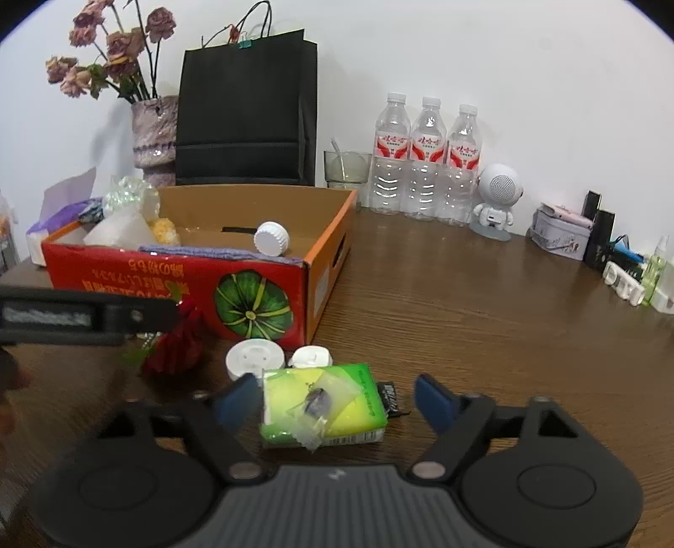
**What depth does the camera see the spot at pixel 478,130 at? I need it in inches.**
The spot at pixel 478,130 sits about 17.4 in away.

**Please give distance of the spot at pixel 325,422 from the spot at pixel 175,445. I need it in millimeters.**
83 mm or so.

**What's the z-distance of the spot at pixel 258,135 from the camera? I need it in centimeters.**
45.9 cm, roughly.

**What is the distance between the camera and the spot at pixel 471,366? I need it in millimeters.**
The spot at pixel 471,366 sits about 224 mm away.

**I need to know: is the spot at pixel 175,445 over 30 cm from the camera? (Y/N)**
N

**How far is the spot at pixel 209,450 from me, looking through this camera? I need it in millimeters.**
61 mm, roughly.

